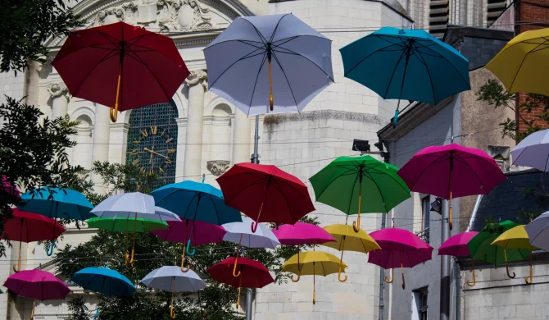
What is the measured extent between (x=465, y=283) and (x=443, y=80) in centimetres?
929

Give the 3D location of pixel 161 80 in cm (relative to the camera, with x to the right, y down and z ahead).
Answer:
(-181, -126, 1873)

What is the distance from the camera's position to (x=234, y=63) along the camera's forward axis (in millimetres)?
20047

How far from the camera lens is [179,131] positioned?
43.3 m

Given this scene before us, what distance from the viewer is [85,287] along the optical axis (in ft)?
93.0

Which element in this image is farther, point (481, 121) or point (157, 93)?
point (481, 121)

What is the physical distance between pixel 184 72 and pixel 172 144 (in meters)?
25.0

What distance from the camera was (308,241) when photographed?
81.1ft

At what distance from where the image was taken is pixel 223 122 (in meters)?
43.2

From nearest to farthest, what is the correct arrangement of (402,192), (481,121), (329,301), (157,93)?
(157,93)
(402,192)
(481,121)
(329,301)

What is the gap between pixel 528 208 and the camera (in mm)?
27422

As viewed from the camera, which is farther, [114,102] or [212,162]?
[212,162]

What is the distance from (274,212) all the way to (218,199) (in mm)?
3358

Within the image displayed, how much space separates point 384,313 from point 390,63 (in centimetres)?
1733

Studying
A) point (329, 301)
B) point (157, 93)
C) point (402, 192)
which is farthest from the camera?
point (329, 301)

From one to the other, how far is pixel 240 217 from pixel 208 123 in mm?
19430

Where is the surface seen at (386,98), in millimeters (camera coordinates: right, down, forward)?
(1962, -1085, 20578)

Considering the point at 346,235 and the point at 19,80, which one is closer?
the point at 346,235

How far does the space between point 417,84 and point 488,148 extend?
10328mm

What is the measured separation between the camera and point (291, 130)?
4100 centimetres

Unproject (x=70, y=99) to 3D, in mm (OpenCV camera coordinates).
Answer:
(-7866, -2326, 45312)

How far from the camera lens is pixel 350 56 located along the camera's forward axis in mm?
20906

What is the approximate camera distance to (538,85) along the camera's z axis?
61.9ft
